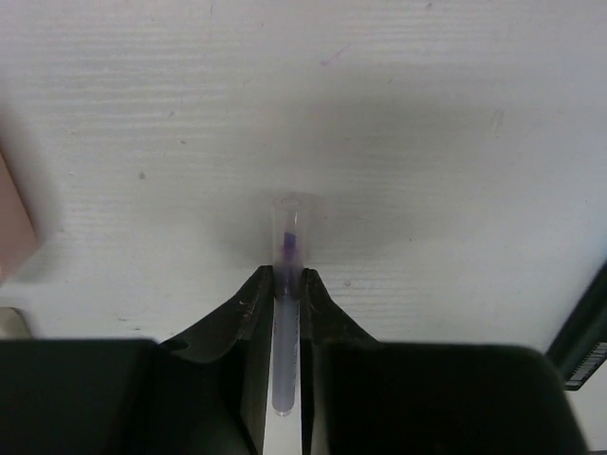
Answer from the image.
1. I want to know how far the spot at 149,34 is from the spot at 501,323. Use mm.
That's roughly 194 mm.
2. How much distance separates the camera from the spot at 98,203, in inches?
The depth is 5.3 in.
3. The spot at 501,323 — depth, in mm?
It's about 183 mm away.
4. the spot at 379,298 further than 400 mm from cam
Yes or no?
no
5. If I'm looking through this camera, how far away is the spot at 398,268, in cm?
16.1 cm or so.
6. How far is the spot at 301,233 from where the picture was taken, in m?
It's roughly 0.146 m from the lens.
